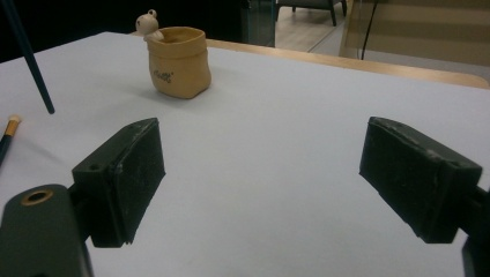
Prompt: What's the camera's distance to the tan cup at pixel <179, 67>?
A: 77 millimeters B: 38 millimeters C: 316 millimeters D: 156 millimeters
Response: C

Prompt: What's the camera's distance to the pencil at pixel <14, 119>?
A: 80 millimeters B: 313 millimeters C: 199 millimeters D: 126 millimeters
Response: B

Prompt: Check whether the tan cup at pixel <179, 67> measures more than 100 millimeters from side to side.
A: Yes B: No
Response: B

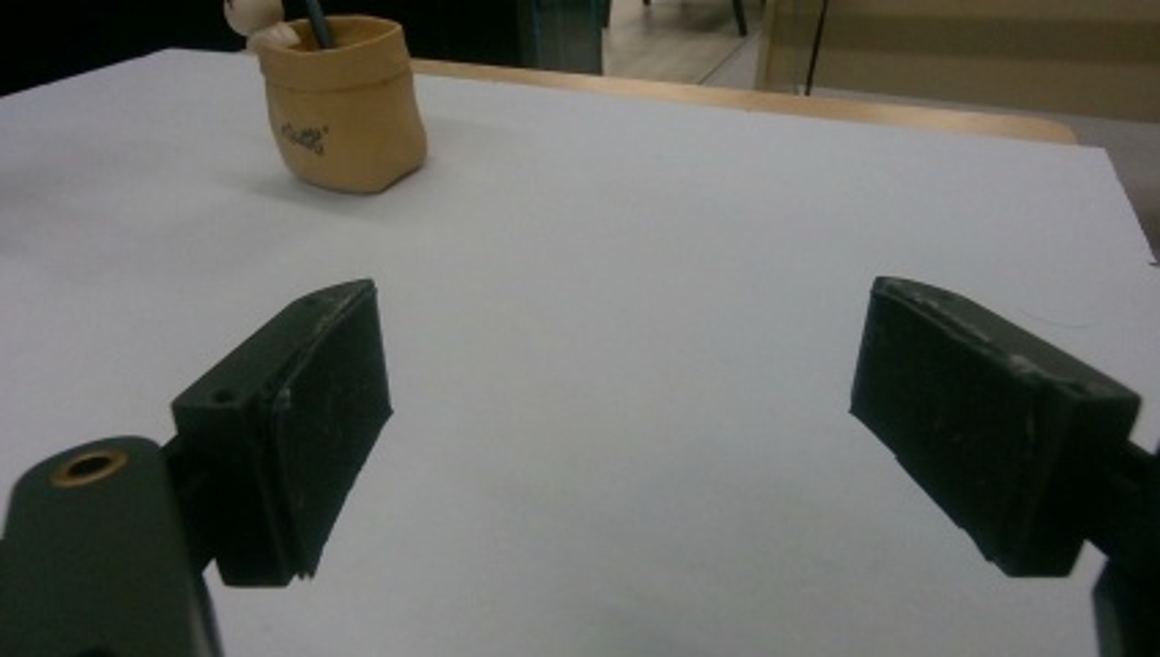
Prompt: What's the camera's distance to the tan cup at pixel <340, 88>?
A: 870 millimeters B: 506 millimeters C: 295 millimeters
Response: C

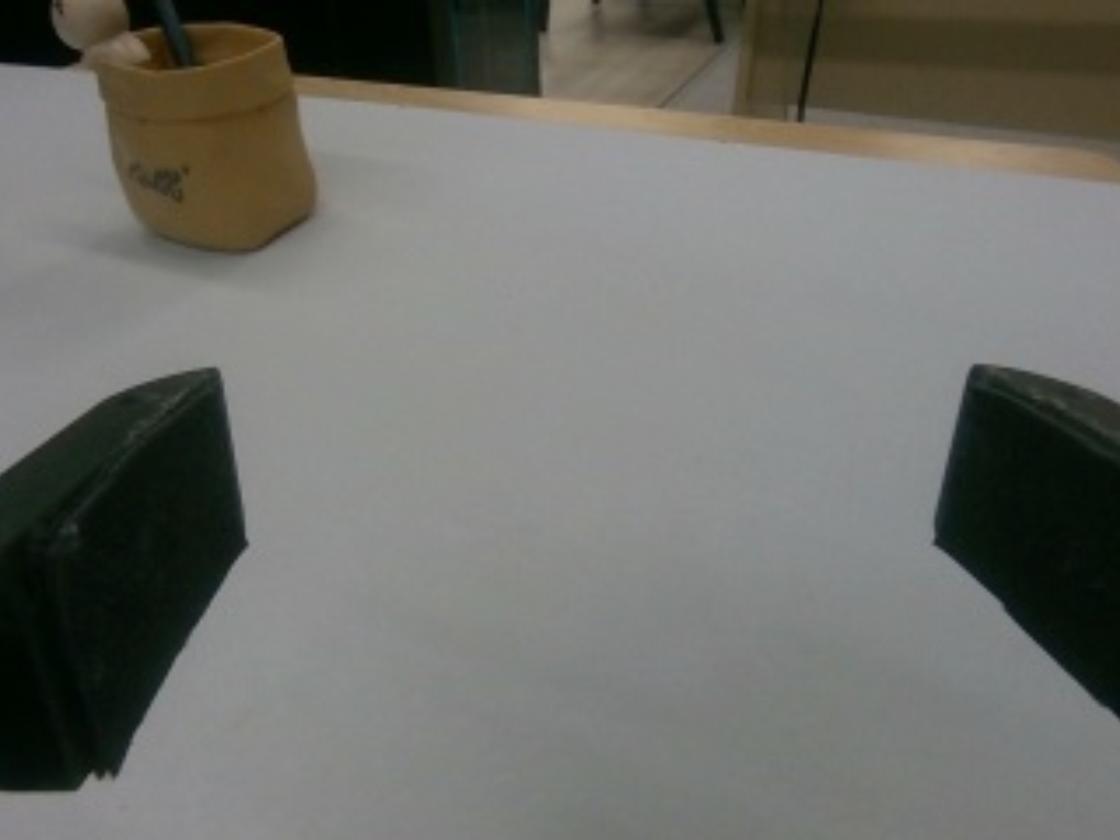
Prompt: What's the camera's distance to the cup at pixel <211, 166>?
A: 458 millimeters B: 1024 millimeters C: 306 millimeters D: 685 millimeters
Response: C

